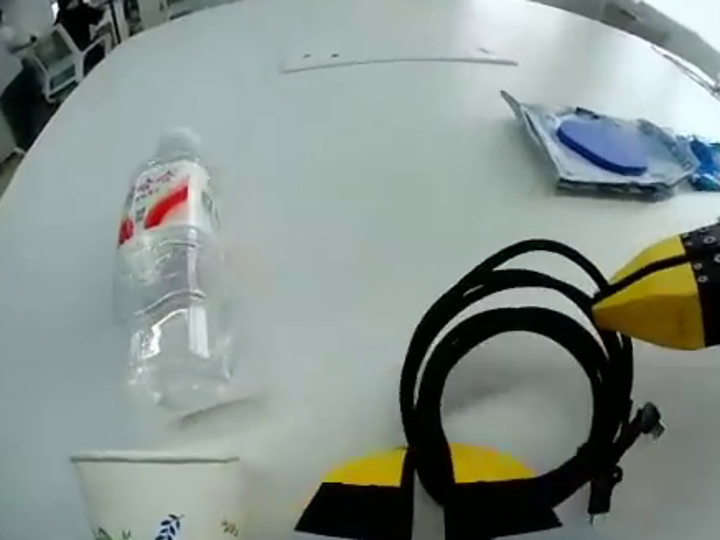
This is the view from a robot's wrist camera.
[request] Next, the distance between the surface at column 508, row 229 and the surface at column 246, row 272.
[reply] 6.2 inches.
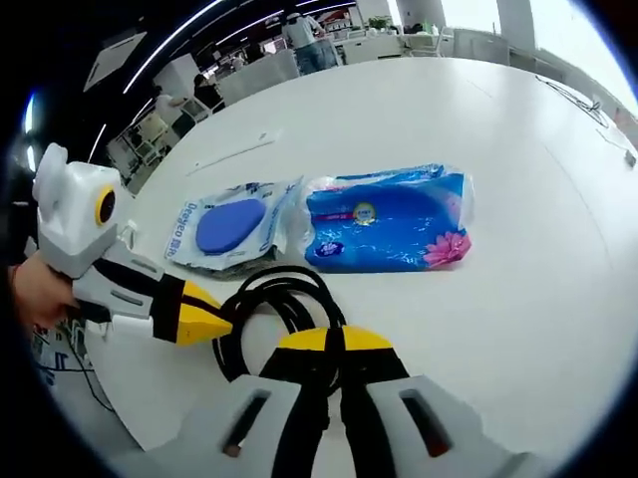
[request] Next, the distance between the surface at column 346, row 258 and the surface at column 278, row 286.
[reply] 2.3 inches.
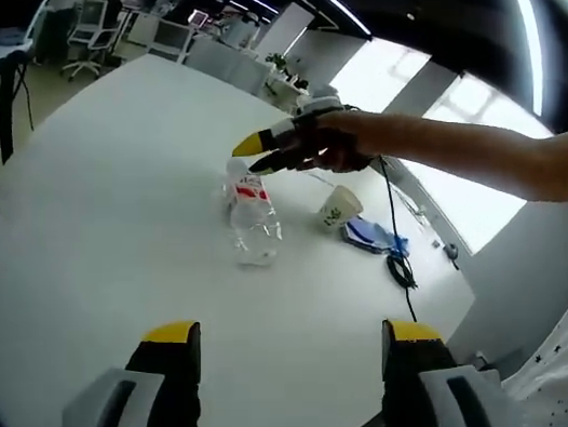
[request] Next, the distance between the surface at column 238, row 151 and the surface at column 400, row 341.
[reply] 11.9 inches.
